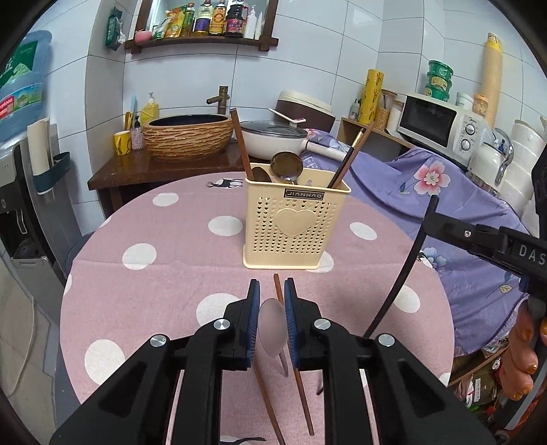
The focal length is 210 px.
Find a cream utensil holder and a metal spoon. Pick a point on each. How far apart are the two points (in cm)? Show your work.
Cream utensil holder: pixel (291, 221), depth ≈ 28.8 cm
Metal spoon: pixel (287, 166), depth ≈ 29.1 cm
Gap in the image plane ≈ 8.0 cm
Depth gap = 29.1 - 28.8 = 0.3 cm
Distance = √(gap in the image plane² + depth gap²) = √(8.0² + 0.3²) = 8.0 cm
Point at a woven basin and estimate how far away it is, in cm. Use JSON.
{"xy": [187, 136], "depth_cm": 60.7}
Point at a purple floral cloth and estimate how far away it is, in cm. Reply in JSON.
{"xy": [396, 184], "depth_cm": 73.7}
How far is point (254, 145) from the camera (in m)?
0.72
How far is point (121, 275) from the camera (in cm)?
27.6
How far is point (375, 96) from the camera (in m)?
0.91
